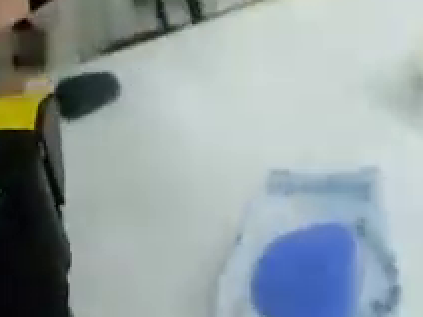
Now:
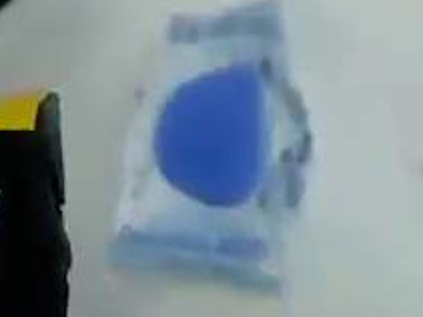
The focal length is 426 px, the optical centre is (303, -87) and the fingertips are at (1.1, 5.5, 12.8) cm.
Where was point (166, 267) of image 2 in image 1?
out of view
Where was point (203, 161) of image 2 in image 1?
[297, 303]
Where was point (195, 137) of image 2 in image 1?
[290, 282]
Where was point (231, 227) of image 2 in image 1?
out of view
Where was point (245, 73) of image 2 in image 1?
[340, 230]
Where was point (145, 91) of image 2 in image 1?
[242, 236]
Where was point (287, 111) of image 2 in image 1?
[378, 266]
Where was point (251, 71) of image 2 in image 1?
[346, 229]
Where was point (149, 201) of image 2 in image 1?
out of view
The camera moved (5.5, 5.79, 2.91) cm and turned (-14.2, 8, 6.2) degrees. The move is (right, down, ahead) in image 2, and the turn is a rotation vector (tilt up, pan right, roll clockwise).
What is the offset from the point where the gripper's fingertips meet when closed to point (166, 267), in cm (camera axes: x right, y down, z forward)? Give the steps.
Same point in image 1: out of view, so can't triangulate
Depth ≈ 17.4 cm
Right of the camera ≈ -8.0 cm
Down from the camera ≈ 20.7 cm
Offset = (right, down, depth) − fingertips = (-8.0, 20.7, 17.4) − (1.1, 5.5, 12.8) = (-9.1, 15.2, 4.6) cm
Between the fingers? no
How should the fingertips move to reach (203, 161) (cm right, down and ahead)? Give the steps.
Same point in image 1: (297, 303)
Lens distortion: too large to triangulate
Depth ≈ 23.3 cm
Right of the camera ≈ -6.4 cm
Down from the camera ≈ 15.8 cm
Offset = (right, down, depth) − fingertips = (-6.4, 15.8, 23.3) − (1.1, 5.5, 12.8) = (-7.5, 10.3, 10.5) cm
Between the fingers? no
